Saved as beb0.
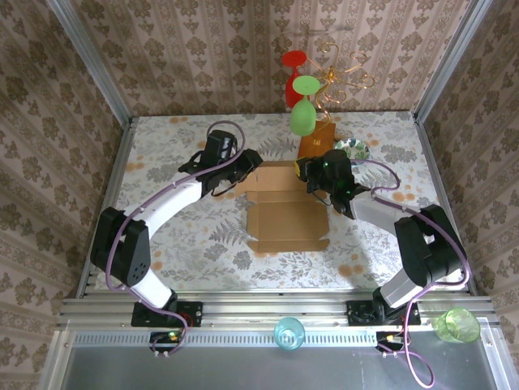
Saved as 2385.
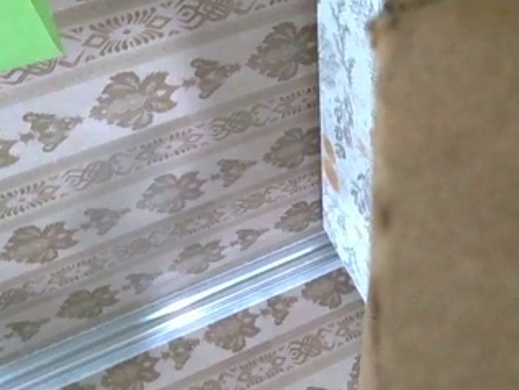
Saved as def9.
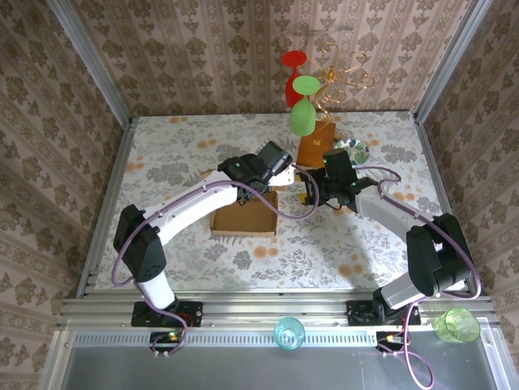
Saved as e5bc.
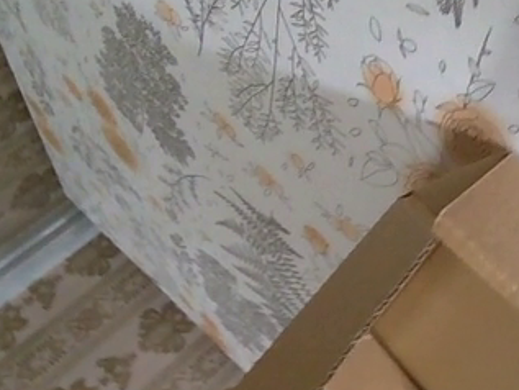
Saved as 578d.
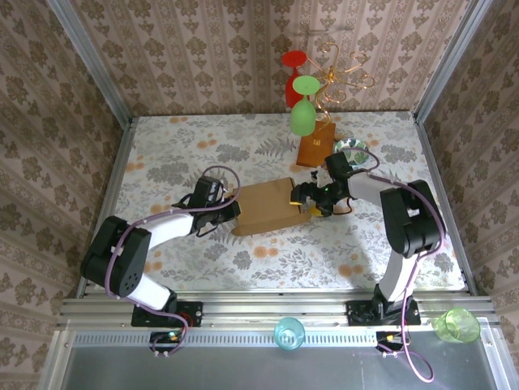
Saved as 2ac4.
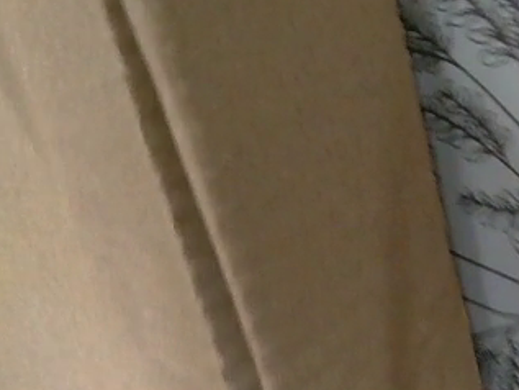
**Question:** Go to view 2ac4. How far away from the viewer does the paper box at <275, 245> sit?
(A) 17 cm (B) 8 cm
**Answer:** (B)

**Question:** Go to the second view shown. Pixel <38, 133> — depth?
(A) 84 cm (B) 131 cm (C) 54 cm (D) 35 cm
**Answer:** (C)

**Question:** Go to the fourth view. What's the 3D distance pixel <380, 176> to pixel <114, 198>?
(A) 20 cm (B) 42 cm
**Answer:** (B)

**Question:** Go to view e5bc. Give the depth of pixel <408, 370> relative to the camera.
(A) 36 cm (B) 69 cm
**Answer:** (A)

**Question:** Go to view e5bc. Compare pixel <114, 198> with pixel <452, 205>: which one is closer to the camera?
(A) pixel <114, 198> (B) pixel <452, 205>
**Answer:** (B)

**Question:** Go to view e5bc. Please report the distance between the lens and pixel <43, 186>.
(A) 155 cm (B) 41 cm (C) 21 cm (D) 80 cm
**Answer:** (D)

